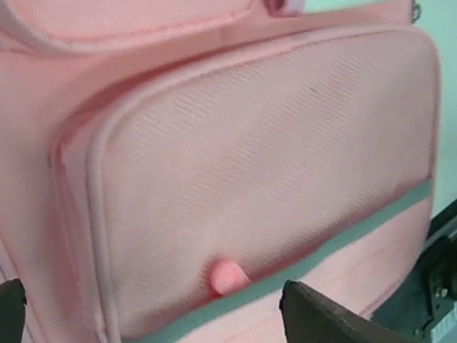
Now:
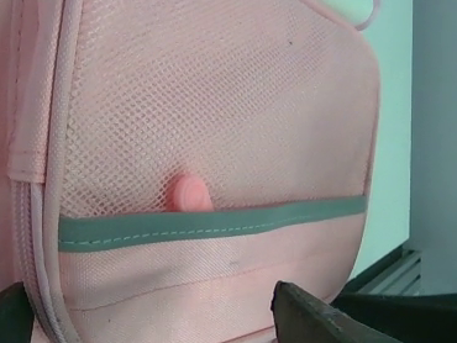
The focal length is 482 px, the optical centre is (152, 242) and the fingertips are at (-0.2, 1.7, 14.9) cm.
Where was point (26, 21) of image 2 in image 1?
[66, 200]
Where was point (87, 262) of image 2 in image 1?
out of view
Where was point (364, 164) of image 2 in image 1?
[427, 146]
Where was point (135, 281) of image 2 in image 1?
out of view
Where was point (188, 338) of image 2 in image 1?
out of view
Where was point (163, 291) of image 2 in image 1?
out of view
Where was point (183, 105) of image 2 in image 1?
[209, 210]
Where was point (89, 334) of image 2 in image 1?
out of view
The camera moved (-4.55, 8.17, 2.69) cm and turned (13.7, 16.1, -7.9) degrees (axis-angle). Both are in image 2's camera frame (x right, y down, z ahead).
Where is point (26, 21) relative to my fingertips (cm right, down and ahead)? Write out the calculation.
Match in image 1: (66, 200)
Lens distortion: small
Corrected for the turn = (66, 200) rotated by (-13.7, -16.1, 7.9) degrees = (-87, 295)
Disparity in y = 295 - 21 = 274 px
Pixels from centre = 295 - 242 = 53 px
Depth = (focal length * move down - pixels from centre * move ahead) / disparity = (482 * 8.17 - 53 * 2.69) / 274 = (3937.94 - 142.57) / 274 = 3795.37 / 274 = 13.9 cm
Right of the camera = (x - centre x) * depth / focal length = (26 - 152) * 13.9 / 482 = -3.6 cm
Down from the camera = (y - centre y) * depth / focal length = (21 - 242) * 13.9 / 482 = -6.4 cm
From the fingertips = (right, down, depth) - fingertips = (-3.6, -6.4, 13.9) - (-0.2, 1.7, 14.9) = (-3.4, -8.1, -1.0) cm
Would the fingertips close on that exact spot? no
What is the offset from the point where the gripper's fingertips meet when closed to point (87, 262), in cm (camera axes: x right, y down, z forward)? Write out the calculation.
Match in image 1: out of view, so can't triangulate
Estimated depth ~ 14.1 cm
Right of the camera = (x - centre x) * depth / focal length = (87 - 152) * 14.1 / 482 = -1.9 cm
Down from the camera = (y - centre y) * depth / focal length = (262 - 242) * 14.1 / 482 = 0.6 cm
From the fingertips = (right, down, depth) - fingertips = (-1.9, 0.6, 14.1) - (-0.2, 1.7, 14.9) = (-1.7, -1.1, -0.8) cm
Would the fingertips close on that exact spot? maybe
